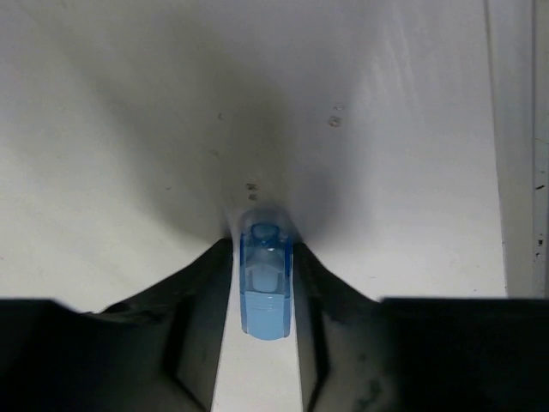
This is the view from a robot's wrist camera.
Query: From this vantage point, how far off is point (506, 76)?
Result: approx. 9.5 cm
Query: From this vantage point, how far off is point (535, 248)?
Result: approx. 14.9 cm
Query: From this vantage point, how far off is point (160, 71)?
Result: approx. 9.6 cm
